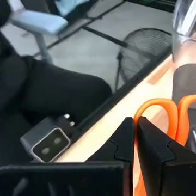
Find how much deeper pixel x=115, y=24 is than pixel x=153, y=183 in this image. Answer in feet. Answer: 6.7 feet
So how far away from us is pixel x=101, y=36 in this picture (feet)? Answer: 6.5 feet
From pixel x=190, y=142, how far is pixel x=127, y=20 (feet)? Answer: 7.1 feet
